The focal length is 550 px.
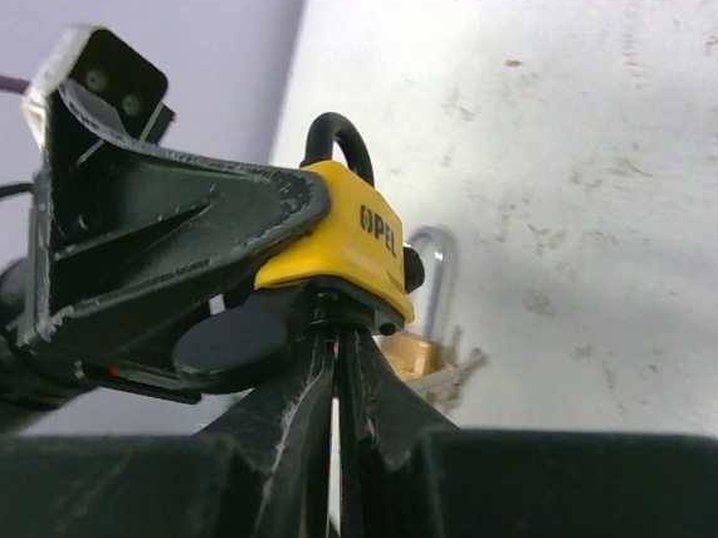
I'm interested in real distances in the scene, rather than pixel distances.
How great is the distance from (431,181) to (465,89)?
6.2cm

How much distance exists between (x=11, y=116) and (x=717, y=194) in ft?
2.08

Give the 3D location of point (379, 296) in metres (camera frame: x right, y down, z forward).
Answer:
(0.005, 0.007, 0.143)

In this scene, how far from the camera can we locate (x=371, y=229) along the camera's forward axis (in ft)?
0.48

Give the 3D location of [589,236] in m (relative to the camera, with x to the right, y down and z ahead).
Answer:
(0.105, -0.015, 0.252)

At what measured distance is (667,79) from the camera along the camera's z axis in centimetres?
22.8

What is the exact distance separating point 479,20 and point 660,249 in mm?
198

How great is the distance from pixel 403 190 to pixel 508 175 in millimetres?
107

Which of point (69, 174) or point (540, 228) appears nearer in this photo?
point (69, 174)

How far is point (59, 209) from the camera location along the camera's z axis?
0.16 metres

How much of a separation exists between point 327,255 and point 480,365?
0.644 feet

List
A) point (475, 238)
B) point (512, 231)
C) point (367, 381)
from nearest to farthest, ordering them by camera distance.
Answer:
point (367, 381) → point (512, 231) → point (475, 238)

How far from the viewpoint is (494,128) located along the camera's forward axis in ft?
1.04

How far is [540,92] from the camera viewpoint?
11.47 inches

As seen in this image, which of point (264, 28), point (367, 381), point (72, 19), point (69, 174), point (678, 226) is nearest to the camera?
point (367, 381)

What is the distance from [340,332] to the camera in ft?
0.46

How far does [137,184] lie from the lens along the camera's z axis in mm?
168

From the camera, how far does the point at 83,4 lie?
567 mm

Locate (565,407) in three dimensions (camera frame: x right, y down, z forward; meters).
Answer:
(0.095, 0.064, 0.252)

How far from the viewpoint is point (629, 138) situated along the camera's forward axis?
0.24m

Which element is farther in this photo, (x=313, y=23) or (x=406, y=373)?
(x=313, y=23)

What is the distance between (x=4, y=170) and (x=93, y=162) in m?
0.51

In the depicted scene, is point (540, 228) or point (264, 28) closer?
point (540, 228)
